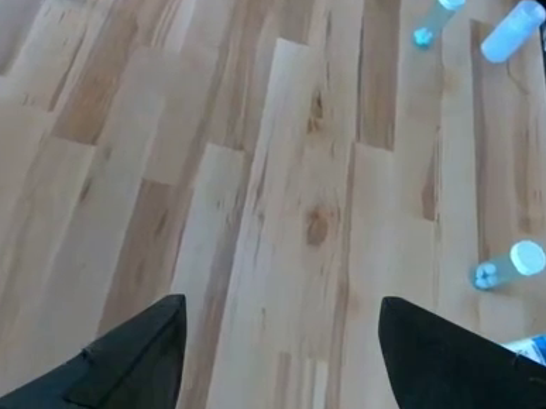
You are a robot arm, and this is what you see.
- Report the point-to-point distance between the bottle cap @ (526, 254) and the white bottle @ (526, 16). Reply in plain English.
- Straight-line distance, the bottle cap @ (526, 254) to the white bottle @ (526, 16): 27.8 centimetres.
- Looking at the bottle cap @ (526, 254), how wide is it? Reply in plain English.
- From the image, the width of the bottle cap @ (526, 254) is estimated at 2.8 centimetres.
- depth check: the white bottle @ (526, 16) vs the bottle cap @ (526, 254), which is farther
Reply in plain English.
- Checking the white bottle @ (526, 16) against the bottle cap @ (526, 254), the farther from the camera turns out to be the white bottle.
